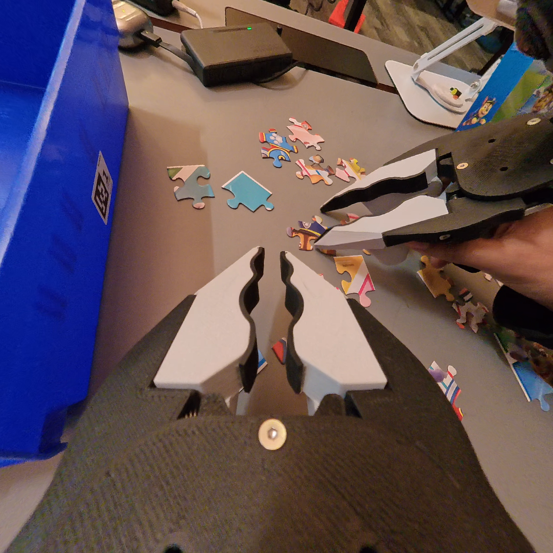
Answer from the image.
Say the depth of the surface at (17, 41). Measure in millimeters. 182 millimeters
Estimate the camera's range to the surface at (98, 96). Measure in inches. 5.6 inches
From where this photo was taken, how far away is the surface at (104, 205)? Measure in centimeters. 16.2 centimeters
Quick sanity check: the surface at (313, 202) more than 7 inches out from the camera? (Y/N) Y
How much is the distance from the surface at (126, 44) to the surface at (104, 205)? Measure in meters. 0.229 meters
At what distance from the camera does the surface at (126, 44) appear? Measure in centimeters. 25.4 centimeters
